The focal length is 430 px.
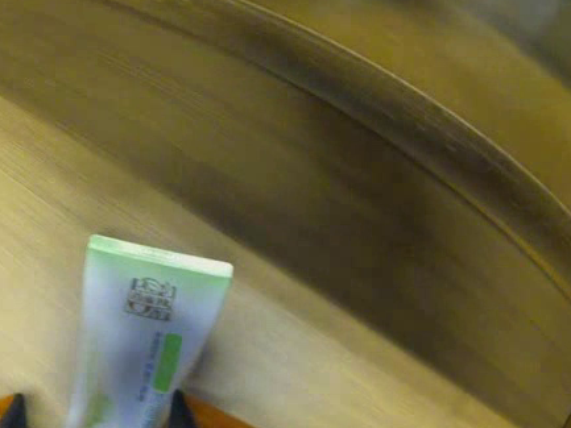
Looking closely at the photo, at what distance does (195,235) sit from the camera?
0.17 m

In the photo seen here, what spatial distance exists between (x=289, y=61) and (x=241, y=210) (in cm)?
10.6

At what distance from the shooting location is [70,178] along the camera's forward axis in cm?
15.9

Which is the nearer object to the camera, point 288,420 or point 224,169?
point 288,420

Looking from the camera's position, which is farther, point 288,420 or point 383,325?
point 383,325

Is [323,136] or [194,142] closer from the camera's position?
[194,142]

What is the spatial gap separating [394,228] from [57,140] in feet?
0.53

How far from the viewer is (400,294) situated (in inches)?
7.47

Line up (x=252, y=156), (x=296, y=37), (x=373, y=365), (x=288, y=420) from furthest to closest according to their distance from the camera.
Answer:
(x=252, y=156), (x=373, y=365), (x=288, y=420), (x=296, y=37)

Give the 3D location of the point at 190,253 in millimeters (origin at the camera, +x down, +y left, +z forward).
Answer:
(18, 36, 163)

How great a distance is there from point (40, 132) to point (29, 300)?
0.285 feet

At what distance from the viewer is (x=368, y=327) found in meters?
0.18

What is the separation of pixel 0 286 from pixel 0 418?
0.193 feet

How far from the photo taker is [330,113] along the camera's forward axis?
22.1 cm

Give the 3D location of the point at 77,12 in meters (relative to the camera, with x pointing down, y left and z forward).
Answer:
(-0.136, 0.105, 0.201)

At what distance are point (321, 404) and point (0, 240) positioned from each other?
148 mm

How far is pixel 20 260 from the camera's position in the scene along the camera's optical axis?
138 millimetres

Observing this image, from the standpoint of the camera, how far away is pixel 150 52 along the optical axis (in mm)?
203

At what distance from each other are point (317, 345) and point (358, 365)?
22 mm

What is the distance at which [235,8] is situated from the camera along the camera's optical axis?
75mm

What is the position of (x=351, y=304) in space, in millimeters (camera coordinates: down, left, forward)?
(42, -30, 179)

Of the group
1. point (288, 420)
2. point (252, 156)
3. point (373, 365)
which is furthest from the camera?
point (252, 156)

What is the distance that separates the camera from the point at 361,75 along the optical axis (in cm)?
7.7
